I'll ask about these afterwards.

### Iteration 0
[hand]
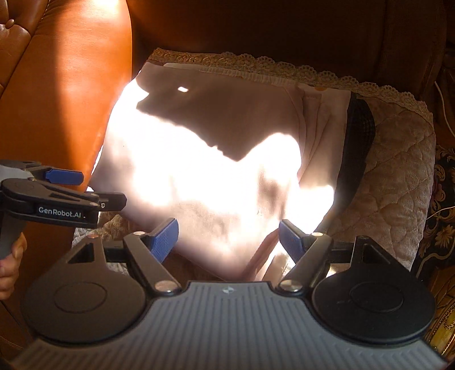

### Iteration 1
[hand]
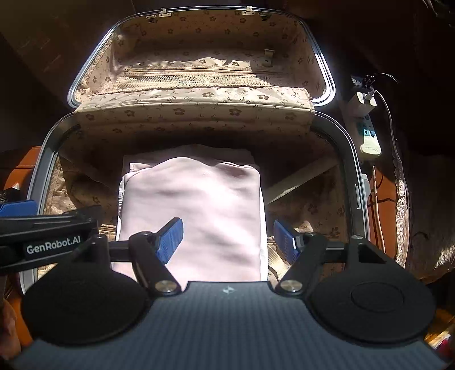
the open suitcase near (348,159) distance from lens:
265 mm
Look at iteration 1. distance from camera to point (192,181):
284 mm
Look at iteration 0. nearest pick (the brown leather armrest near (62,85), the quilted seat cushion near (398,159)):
the quilted seat cushion
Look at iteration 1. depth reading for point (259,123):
297 mm
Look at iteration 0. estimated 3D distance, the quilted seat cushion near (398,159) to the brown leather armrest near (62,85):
504 mm
